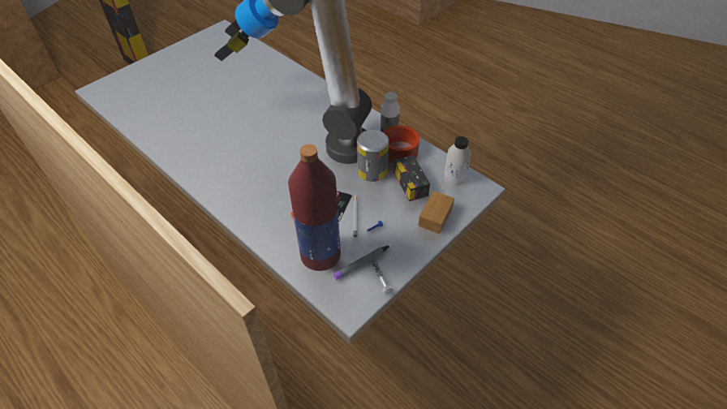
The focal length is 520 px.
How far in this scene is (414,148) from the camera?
1277 millimetres

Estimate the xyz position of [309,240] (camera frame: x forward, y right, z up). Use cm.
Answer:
(102.0, -10.6, -7.1)

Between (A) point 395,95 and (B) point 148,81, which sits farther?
(B) point 148,81

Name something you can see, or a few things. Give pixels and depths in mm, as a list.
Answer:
- bottle (458, 162): 1197 mm
- can (372, 155): 1192 mm
- bolt (382, 279): 1069 mm

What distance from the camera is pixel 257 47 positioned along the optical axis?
5.394 ft

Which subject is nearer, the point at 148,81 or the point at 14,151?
the point at 148,81

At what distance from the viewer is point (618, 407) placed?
1.60m

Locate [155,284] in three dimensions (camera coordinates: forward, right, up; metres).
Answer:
(1.138, -0.456, -0.175)

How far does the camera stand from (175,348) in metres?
1.74

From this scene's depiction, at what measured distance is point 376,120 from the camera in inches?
55.67

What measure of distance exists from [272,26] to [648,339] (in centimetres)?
156.2

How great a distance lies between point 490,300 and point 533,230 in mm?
385

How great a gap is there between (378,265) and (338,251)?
0.293 feet

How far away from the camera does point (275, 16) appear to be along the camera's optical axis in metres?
1.14

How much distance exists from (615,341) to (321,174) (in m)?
1.34

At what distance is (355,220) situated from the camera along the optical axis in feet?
3.86

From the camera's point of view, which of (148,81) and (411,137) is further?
(148,81)

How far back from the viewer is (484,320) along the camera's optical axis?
1799 mm
